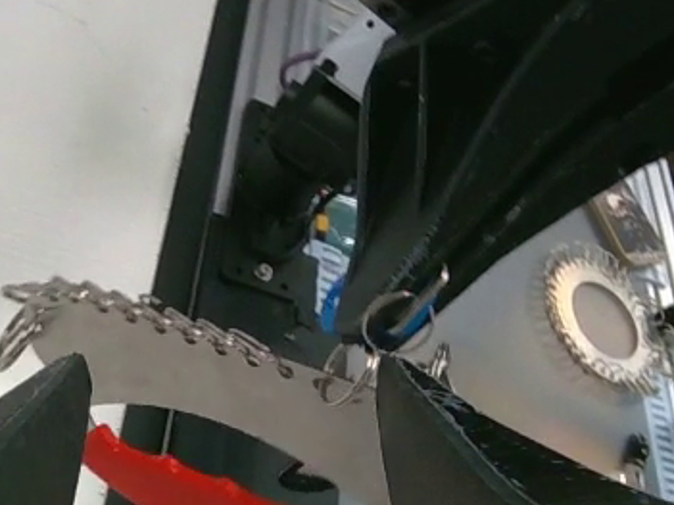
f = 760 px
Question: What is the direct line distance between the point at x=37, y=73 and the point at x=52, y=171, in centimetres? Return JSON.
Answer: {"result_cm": 9.6}

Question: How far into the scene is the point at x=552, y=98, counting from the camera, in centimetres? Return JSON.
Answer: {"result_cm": 17.9}

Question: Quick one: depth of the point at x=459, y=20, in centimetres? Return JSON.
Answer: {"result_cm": 19.9}

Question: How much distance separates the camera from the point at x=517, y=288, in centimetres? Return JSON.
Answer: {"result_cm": 76.0}

